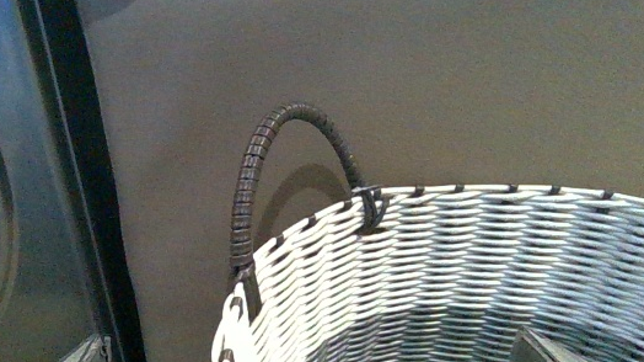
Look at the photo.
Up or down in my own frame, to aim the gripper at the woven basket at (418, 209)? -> down
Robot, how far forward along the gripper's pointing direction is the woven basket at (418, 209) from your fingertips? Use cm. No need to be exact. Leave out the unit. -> 26
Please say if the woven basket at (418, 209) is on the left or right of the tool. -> right
